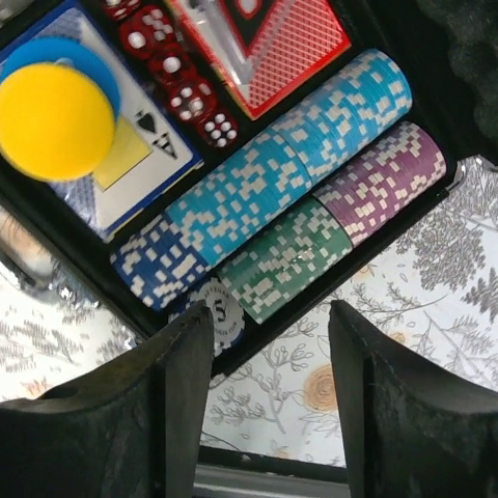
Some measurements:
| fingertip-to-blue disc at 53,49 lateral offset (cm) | 9.4 to the left |
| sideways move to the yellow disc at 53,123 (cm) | 9.6 to the left |
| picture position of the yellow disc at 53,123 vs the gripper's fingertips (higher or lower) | higher |
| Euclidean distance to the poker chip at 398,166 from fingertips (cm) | 13.0 |
